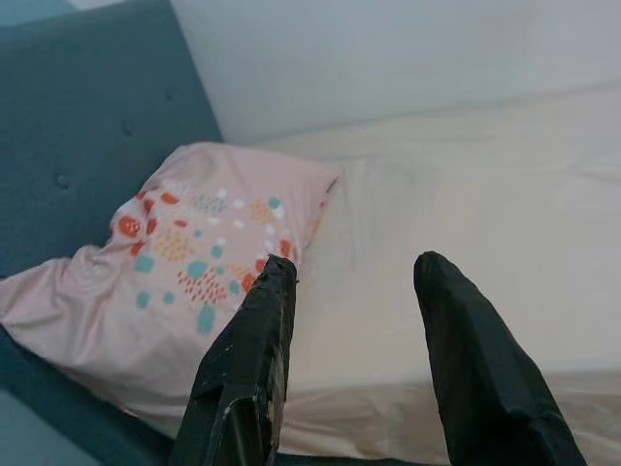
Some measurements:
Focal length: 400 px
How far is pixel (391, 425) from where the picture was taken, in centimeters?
55.7 centimeters.
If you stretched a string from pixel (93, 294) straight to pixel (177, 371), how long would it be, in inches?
5.9 inches.
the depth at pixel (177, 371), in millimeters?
524 millimeters.
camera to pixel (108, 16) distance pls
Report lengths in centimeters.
78.2 centimeters.
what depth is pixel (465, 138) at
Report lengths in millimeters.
982 millimeters.
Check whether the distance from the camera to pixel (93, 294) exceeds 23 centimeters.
Yes.
